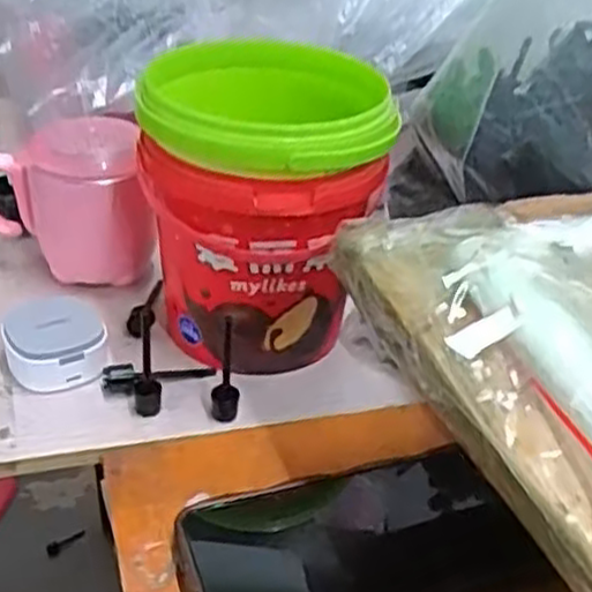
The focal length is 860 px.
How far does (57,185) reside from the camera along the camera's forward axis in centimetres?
51.2

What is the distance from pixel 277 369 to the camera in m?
0.50

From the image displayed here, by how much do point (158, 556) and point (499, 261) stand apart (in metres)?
0.20

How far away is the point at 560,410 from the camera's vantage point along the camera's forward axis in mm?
261

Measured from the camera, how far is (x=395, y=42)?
55.4 centimetres

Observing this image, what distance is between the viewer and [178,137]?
16.47 inches

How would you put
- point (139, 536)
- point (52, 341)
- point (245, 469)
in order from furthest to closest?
point (52, 341) → point (245, 469) → point (139, 536)

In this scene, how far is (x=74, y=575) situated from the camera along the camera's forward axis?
3.926ft

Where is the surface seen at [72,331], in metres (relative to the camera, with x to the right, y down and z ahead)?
(-0.122, 0.020, 0.467)

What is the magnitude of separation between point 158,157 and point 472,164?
15.7cm

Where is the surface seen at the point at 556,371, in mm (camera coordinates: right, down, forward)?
(82, 24, 271)

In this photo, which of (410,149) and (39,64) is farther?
(39,64)

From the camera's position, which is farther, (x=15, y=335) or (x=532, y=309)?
(x=15, y=335)

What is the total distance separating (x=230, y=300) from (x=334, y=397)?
0.08 metres

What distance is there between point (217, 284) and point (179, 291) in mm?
41

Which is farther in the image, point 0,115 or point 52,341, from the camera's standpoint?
point 0,115

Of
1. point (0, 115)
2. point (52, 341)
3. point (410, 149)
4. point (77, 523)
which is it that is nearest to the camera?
point (52, 341)

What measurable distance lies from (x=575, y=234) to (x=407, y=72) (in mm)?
263

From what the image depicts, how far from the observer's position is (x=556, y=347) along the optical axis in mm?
278

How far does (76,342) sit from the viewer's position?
1.513 feet

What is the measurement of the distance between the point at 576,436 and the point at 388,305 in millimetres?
94

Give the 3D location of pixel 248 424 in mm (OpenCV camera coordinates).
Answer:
(-25, 69, 458)

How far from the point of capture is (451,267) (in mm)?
322
